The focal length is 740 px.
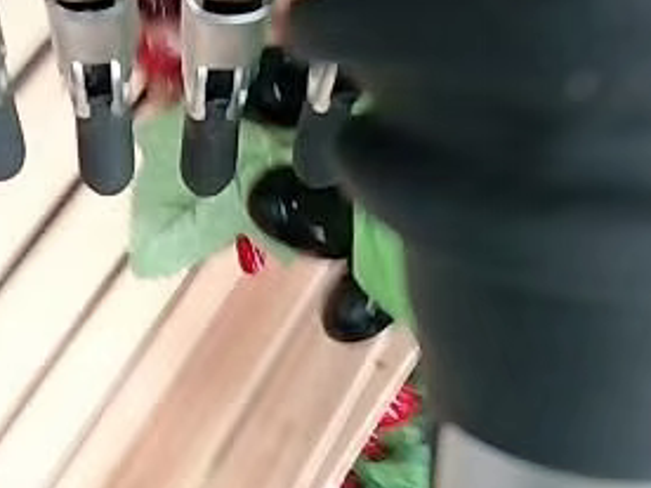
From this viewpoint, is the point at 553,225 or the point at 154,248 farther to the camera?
the point at 154,248

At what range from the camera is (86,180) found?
171 millimetres

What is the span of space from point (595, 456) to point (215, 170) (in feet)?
0.412

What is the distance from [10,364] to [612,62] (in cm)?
30.7

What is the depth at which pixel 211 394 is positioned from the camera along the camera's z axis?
396 mm

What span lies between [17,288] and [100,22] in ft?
0.656

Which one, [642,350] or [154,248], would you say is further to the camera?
[154,248]

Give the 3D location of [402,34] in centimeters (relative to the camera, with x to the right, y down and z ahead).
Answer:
(0.5, -1.4, 5.9)

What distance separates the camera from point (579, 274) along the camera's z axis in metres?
0.058

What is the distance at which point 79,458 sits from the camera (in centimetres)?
35.3

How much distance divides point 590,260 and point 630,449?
0.016 m

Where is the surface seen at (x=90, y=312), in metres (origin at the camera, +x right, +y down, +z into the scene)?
(-0.112, 0.030, 0.345)

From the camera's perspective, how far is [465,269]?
62 millimetres

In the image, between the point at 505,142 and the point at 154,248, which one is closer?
the point at 505,142

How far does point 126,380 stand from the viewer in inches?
14.70

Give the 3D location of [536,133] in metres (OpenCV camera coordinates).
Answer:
(0.013, -0.007, 0.056)

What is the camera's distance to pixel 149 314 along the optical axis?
379 mm

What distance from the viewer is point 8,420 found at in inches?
12.26

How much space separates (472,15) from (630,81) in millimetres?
10

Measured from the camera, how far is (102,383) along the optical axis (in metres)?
0.358
